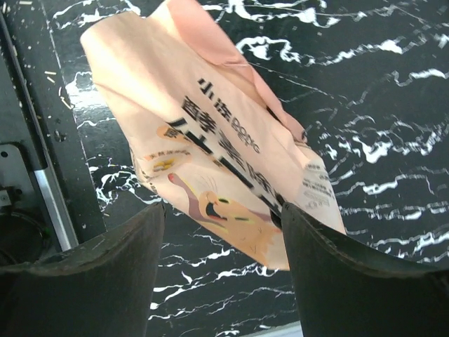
Question: how far in front of the tool tip is the bag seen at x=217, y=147, along the approach
Answer: about 0.02 m

Question: gripper axis vs the bag: inside 0.01 m? (yes/no)
Answer: no

